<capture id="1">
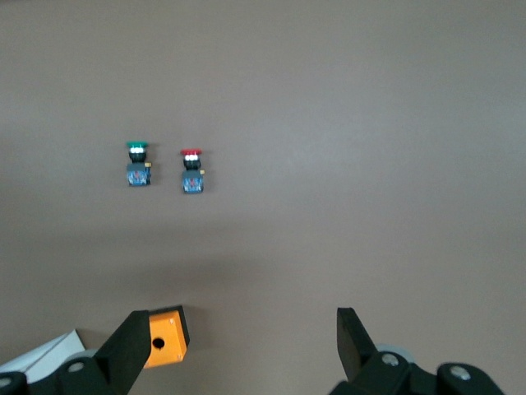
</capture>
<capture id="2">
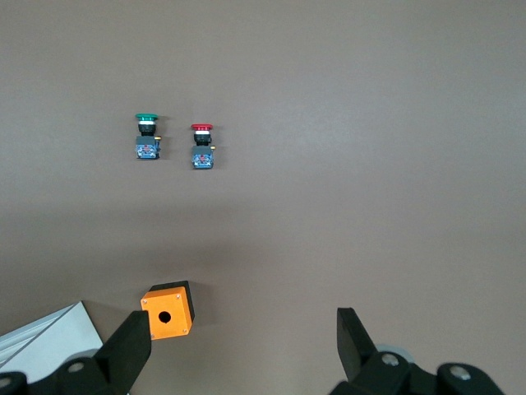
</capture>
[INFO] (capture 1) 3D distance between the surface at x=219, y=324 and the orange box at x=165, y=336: 0.108 m
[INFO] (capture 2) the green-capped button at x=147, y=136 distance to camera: 0.558 m
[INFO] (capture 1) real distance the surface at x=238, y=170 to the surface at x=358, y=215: 0.248 m
